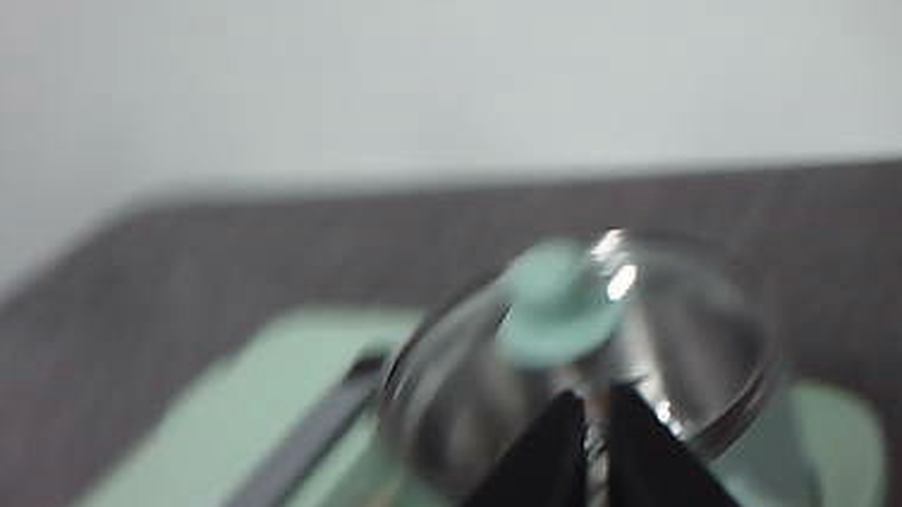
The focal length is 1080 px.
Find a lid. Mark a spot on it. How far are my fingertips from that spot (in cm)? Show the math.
Where the fingertips would meet: at (599, 425), depth: about 12.3 cm
Lid: at (623, 307), depth: about 40.9 cm
Ahead = object depth - fingertip depth = 40.9 - 12.3 = 28.6 cm
Right of the fingertips: about 1.1 cm
Down from the fingertips: about 2.4 cm
Distance = sqrt(ahead^2 + right^2 + down^2) = sqrt(28.6^2 + 1.1^2 + 2.4^2) = 28.7 cm
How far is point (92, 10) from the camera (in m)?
1.018
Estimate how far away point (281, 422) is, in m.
0.531
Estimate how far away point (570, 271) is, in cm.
39.5
